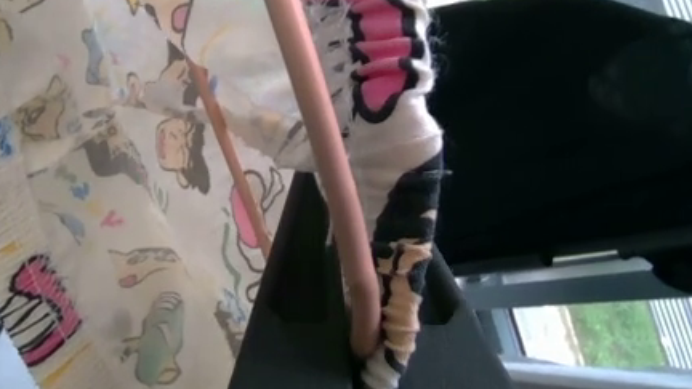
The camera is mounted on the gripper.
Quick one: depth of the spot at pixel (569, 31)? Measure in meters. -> The depth is 0.501 m.
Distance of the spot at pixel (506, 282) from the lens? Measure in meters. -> The camera is 1.476 m from the spot at pixel (506, 282).
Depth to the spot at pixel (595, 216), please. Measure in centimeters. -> I'd say 60.8 cm.
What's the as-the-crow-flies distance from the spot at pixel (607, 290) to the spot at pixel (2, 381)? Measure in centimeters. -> About 130.2 cm, straight-line.
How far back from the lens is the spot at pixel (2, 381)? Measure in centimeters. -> Close to 87.7 cm.
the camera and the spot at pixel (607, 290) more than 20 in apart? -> Yep.
